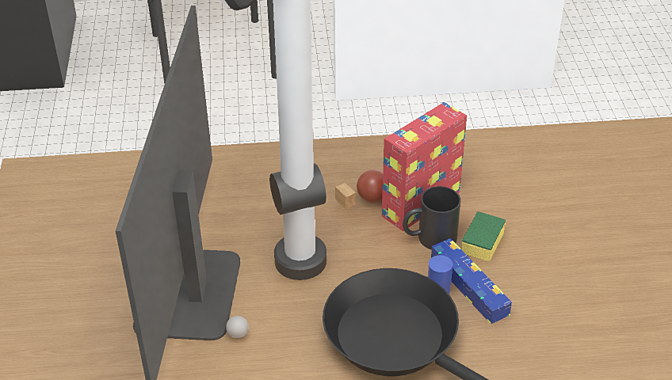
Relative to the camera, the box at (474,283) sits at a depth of 1.9 m.
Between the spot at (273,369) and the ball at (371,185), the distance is 0.5 m.
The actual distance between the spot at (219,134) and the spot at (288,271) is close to 1.6 m.
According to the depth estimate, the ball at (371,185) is 2.1 m from the camera.
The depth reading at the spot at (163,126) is 1.7 m.
